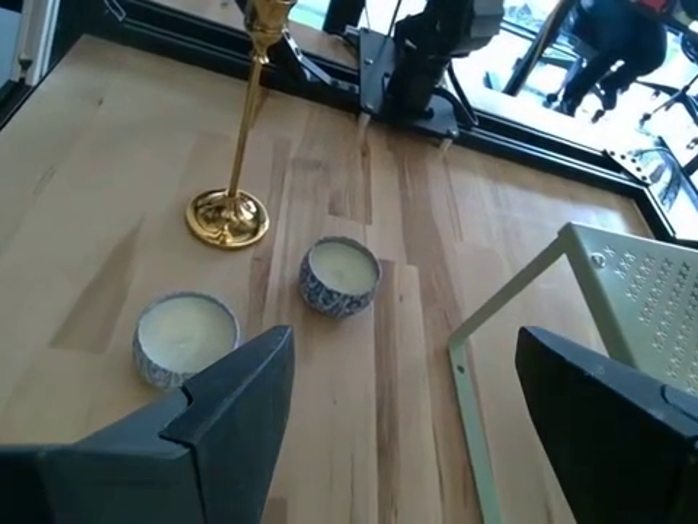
Query: How much approach distance remains between the fingertips and the round patterned cup at [339, 268]? Roughly is fine.
Result: approx. 24 cm
Query: To center the gripper on the round patterned cup at [339, 268], go left or right?
Result: left
Query: From fingertips to the tall shiny gold candlestick holder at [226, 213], what's the distance? Roughly is fine.
Result: approx. 30 cm
Query: is the gripper right of the low round cup at [336, 303]
Result: yes
Query: What is the forward (approach-axis) distance from the jaw tips to the low round cup at [336, 303]? Roughly is fine.
Result: approx. 22 cm
